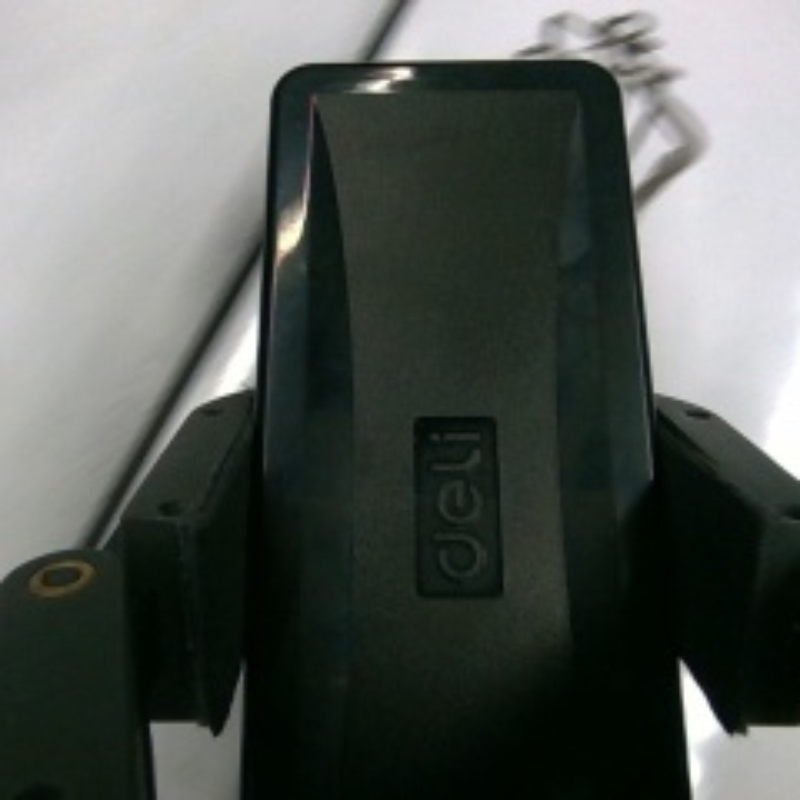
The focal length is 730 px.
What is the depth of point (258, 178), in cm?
13.6
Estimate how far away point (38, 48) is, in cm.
14.6
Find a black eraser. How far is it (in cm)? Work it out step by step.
Location: (451, 435)
Endpoints: (265, 431), (648, 431)
Apparent size = 648 - 265 = 383 px
Actual size ≈ 4.2 cm
Depth = focal length * actual size / apparent size = 730 * 4.2 / 383 = 8.0 cm
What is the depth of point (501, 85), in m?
0.089
